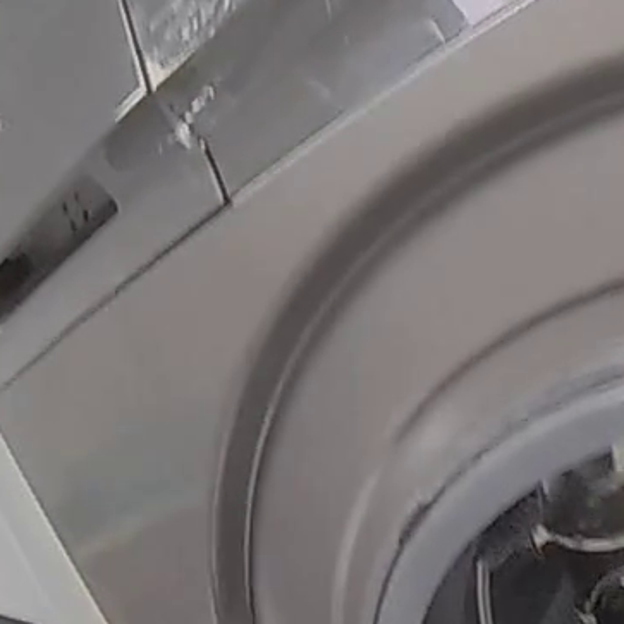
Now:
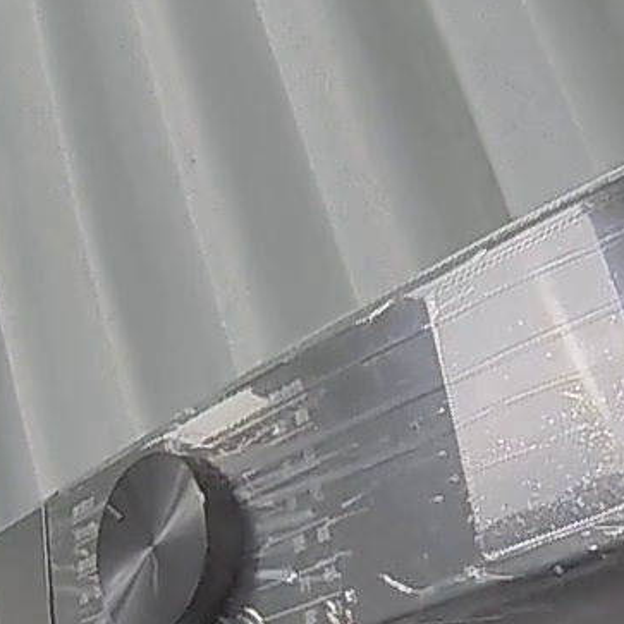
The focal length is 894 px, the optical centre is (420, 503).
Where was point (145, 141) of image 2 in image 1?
out of view
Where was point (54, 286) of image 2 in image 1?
out of view
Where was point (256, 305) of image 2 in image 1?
out of view
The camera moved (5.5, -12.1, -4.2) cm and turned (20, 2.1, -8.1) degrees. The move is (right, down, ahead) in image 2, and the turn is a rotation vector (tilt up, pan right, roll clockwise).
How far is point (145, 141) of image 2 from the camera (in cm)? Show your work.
Same point in image 1: out of view, so can't triangulate
Depth ≈ 102.5 cm
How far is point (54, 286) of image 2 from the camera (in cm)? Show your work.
Same point in image 1: out of view, so can't triangulate
Depth ≈ 109.2 cm
